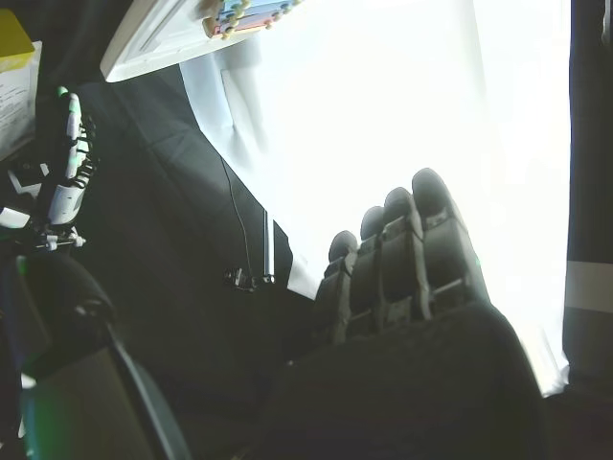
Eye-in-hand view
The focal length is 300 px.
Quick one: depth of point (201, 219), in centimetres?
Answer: About 73.6 cm from the camera.
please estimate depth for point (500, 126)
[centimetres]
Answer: 36.5 cm, roughly.
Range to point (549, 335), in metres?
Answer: The depth is 0.463 m.
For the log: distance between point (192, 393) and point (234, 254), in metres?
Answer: Roughly 0.397 m in a straight line.
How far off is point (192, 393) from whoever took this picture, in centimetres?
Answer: Its depth is about 79.6 cm.
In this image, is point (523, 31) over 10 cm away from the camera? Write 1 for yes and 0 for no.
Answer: 1
